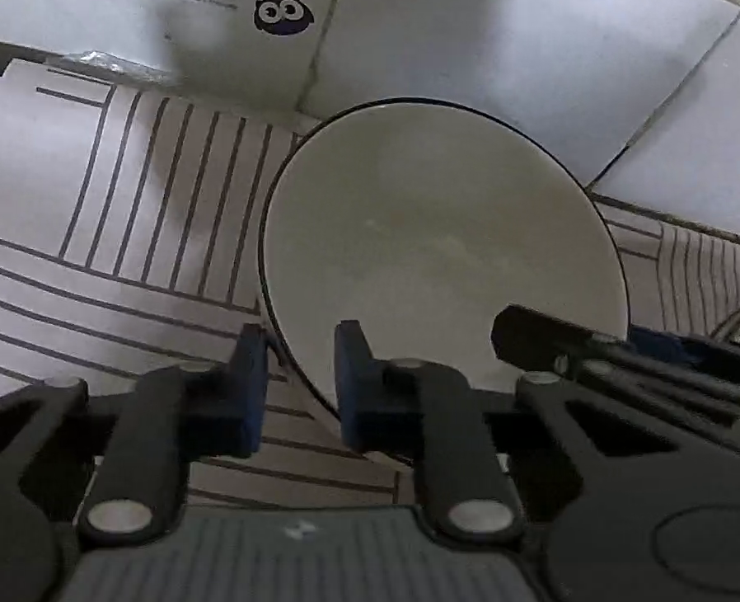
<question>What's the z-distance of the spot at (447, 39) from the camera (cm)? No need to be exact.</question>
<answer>22 centimeters</answer>
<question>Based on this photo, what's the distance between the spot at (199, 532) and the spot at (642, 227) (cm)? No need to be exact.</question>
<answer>28 centimeters</answer>
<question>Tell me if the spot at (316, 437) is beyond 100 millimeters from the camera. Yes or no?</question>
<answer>Yes</answer>
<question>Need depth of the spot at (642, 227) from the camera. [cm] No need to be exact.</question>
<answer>29 centimeters</answer>
